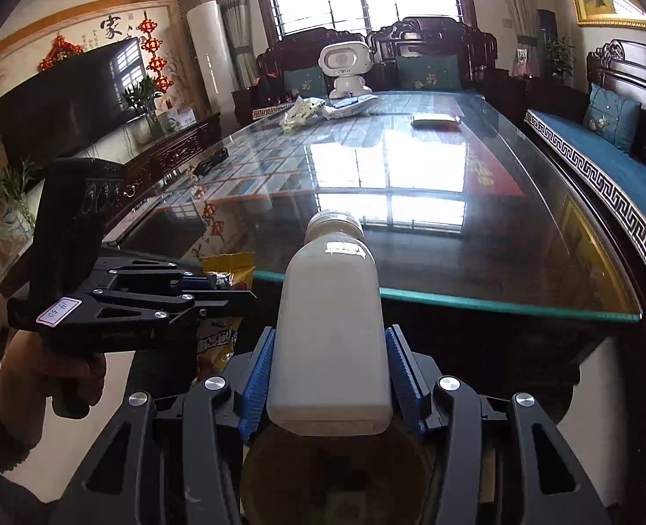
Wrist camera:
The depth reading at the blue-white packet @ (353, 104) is 73cm.
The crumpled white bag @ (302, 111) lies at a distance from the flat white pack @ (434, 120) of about 39cm.
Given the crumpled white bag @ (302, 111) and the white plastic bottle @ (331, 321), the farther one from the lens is the crumpled white bag.
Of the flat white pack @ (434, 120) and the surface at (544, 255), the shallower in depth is the surface at (544, 255).
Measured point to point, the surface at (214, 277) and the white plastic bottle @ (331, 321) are 12cm apart.
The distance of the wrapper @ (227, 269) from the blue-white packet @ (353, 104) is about 74cm.
